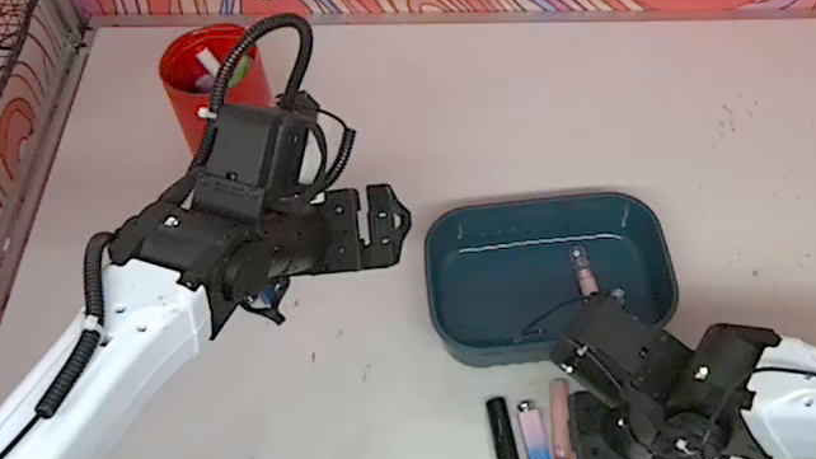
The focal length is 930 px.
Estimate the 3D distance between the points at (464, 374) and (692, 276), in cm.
26.8
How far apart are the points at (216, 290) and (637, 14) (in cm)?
82.7
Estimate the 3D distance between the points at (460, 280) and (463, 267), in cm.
1.4
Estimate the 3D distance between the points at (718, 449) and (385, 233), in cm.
29.4
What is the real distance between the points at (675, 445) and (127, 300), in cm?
36.4
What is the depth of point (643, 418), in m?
0.68
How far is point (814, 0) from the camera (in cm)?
126.0
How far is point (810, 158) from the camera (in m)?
1.11
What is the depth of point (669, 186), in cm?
105.9
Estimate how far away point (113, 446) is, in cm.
49.8
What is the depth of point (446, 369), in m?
0.92
